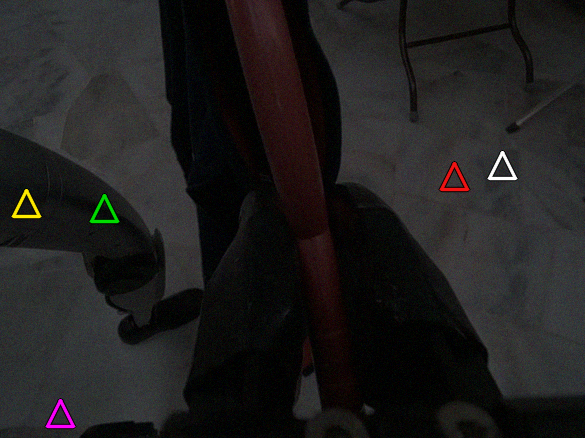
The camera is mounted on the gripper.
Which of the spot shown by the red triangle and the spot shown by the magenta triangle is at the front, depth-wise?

spot shown by the magenta triangle

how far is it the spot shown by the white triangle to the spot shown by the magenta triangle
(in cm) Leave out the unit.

125.8

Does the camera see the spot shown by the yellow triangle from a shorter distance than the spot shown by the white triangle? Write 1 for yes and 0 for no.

1

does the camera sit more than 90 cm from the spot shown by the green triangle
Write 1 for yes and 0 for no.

0

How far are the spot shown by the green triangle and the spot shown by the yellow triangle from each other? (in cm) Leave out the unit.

8.9

